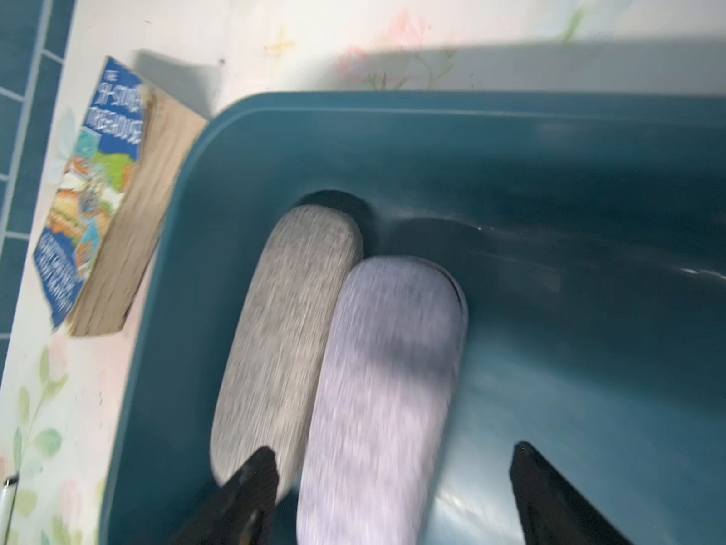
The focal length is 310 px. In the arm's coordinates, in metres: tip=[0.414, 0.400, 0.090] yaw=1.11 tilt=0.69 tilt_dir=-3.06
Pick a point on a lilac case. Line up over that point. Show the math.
Lilac case: pixel (385, 376)
Going straight down, the gripper lands at: (419, 418)
Gap right in the image: about -0.015 m
Gap up in the image: about 0.015 m
Image right, in the arm's axes = (cos(yaw), sin(yaw)) = (cos(1.11), sin(1.11)) = (0.445, 0.896)
Image up, in the arm's axes = (-sin(yaw), cos(yaw)) = (-0.896, 0.445)
Move = gap right * image right + gap up * image up = -0.015 * (0.445, 0.896) + 0.015 * (-0.896, 0.445) = (-0.020, -0.007) m
Goal = tip + move = (0.414, 0.400) + (-0.020, -0.007) = (0.394, 0.393) m
Length of the move = sqrt((-0.020)^2 + (-0.007)^2) = 0.021 m
Already lined up (within 0.02 m)? 0.021 >= 0.02, so no
